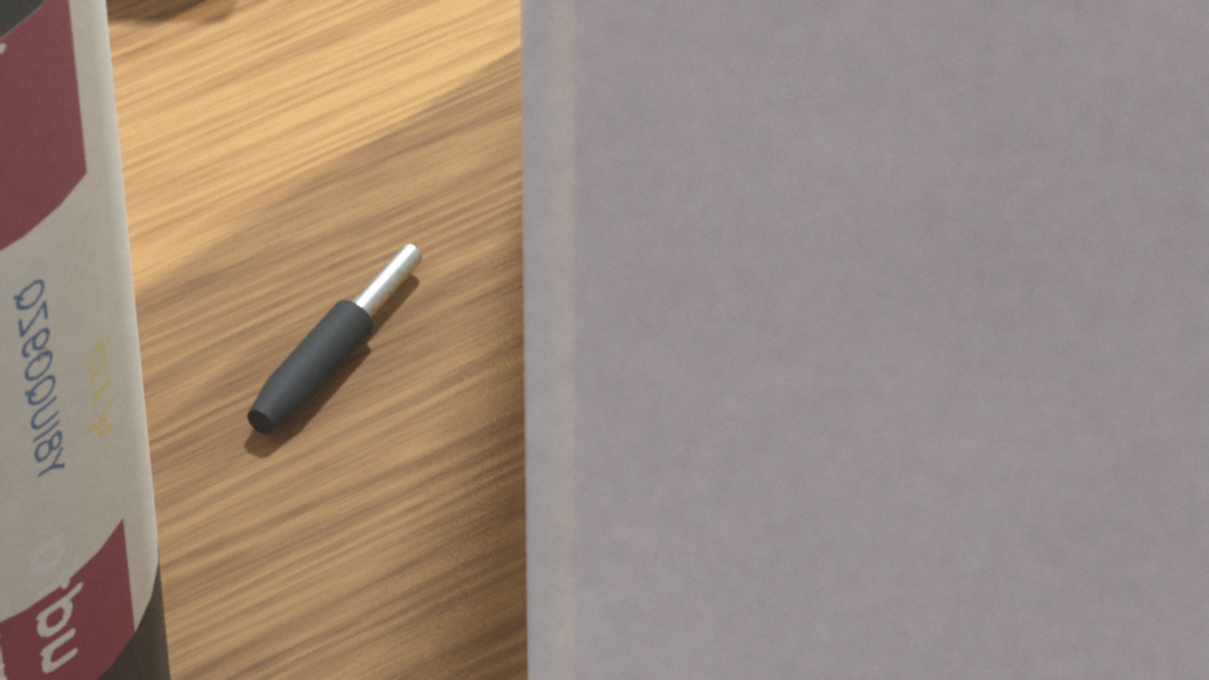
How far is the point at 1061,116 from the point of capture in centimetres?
33.7

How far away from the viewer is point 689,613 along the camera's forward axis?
37.7 centimetres

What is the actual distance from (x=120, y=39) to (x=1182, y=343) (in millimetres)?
383

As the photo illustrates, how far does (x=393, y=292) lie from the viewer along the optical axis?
0.659 metres

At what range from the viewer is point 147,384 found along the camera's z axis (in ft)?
2.126

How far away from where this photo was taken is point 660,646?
381 millimetres

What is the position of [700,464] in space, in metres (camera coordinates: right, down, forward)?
(0.008, 0.011, 0.365)

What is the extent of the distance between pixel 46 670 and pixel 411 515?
100 millimetres

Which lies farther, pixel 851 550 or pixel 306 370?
pixel 306 370

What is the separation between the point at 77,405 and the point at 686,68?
199 mm

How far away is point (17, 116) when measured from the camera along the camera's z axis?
48.1 centimetres

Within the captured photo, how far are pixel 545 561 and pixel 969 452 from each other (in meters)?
0.041

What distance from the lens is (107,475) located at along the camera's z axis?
53.2cm

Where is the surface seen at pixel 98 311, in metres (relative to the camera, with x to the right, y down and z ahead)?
(-0.062, -0.004, 0.515)

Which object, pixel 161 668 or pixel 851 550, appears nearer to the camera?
pixel 851 550

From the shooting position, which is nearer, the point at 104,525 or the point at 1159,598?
the point at 1159,598

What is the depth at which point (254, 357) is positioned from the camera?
25.69 inches
